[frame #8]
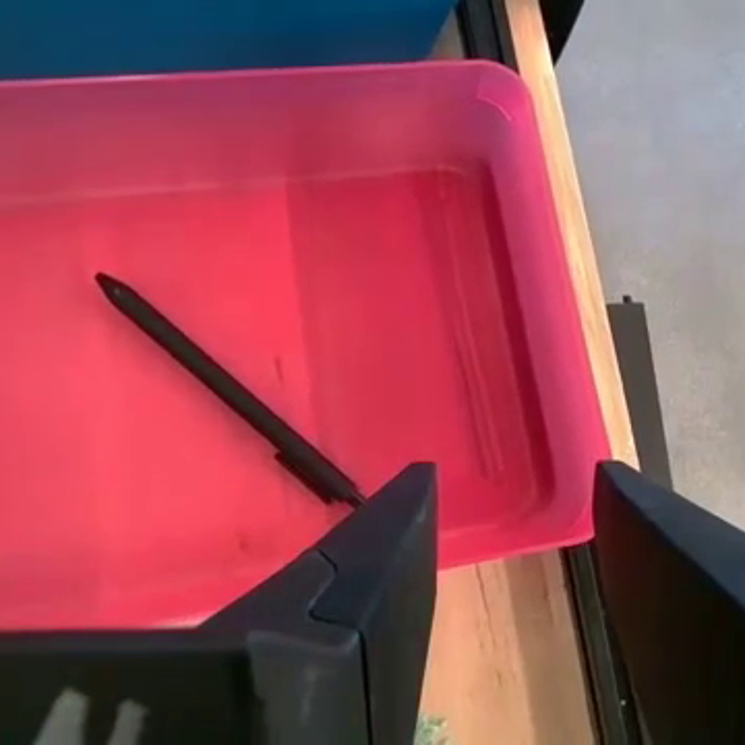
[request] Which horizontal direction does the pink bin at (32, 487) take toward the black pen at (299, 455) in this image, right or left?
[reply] Right
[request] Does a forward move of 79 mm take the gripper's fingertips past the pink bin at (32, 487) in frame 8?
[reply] No
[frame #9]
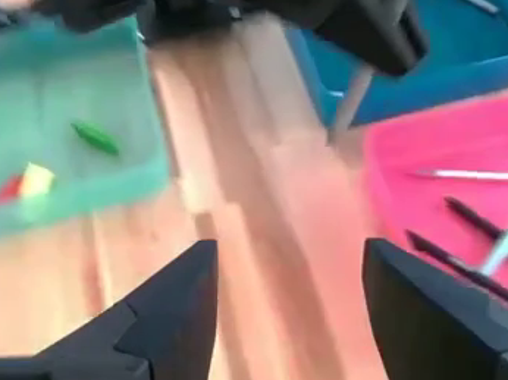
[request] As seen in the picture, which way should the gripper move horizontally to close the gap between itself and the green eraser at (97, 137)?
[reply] Left
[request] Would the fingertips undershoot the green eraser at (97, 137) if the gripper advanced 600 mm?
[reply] No
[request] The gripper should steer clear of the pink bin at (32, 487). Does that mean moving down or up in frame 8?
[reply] Up
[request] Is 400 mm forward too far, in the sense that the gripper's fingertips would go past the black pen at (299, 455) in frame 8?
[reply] Yes
